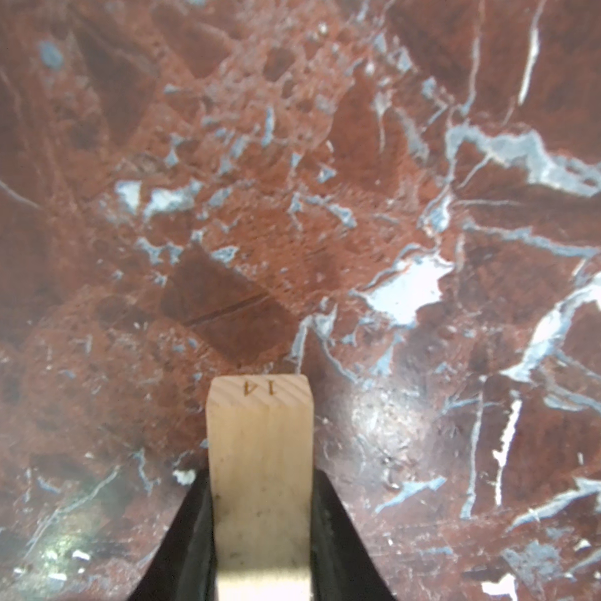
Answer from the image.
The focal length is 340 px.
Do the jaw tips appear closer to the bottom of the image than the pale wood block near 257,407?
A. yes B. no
A.
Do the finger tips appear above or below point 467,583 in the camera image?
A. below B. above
B.
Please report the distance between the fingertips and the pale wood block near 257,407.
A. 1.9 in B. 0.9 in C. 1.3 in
C.
